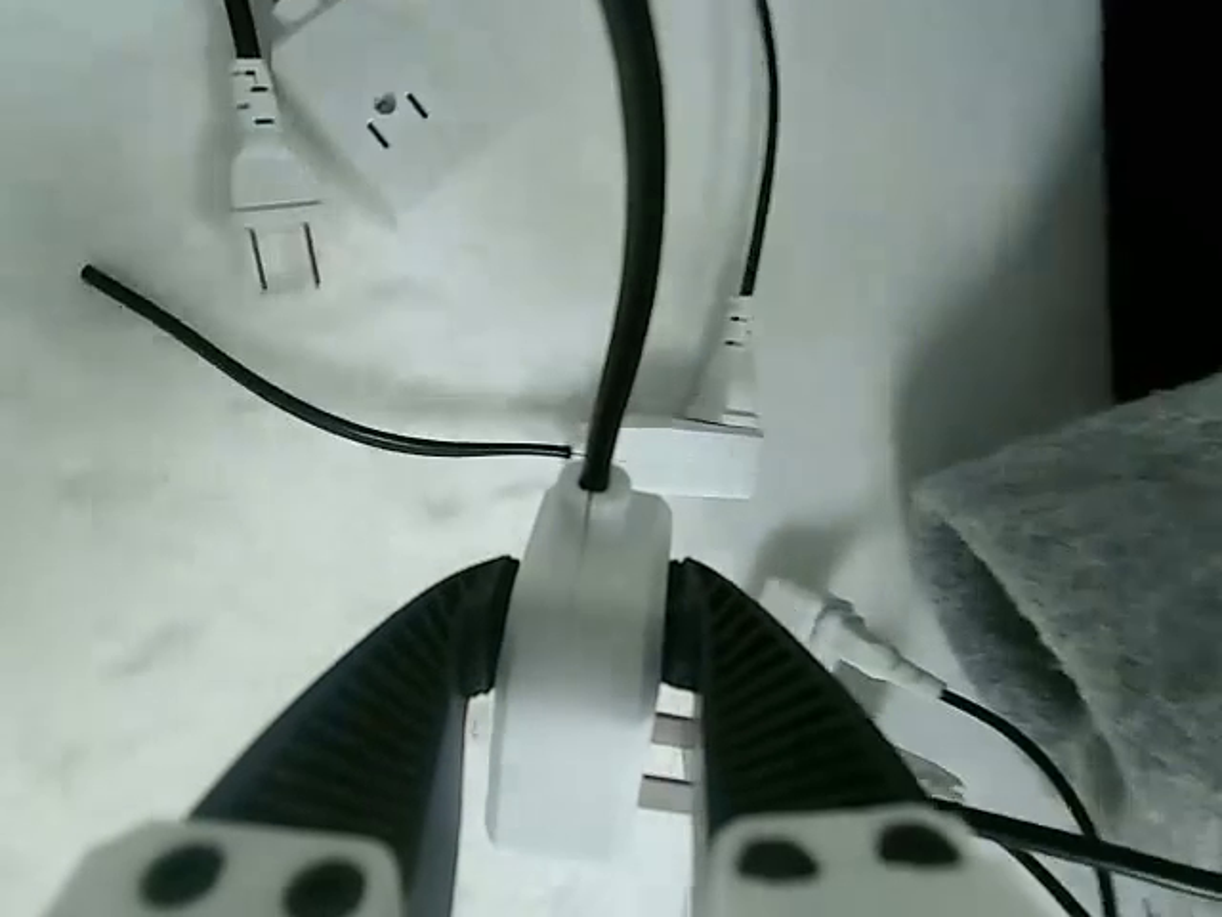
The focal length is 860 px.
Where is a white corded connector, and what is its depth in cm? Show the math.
Location: (273, 186)
Edge pixels: (276, 96), (276, 289)
Span in pixels = 289 − 96 = 193 px
True span ≈ 4.7 cm
Distance = focal length × true span / span in pixels = 860 × 4.7 / 193 = 20.9 cm
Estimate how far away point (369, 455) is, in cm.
24.5
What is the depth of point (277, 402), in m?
0.225
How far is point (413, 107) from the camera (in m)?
0.225
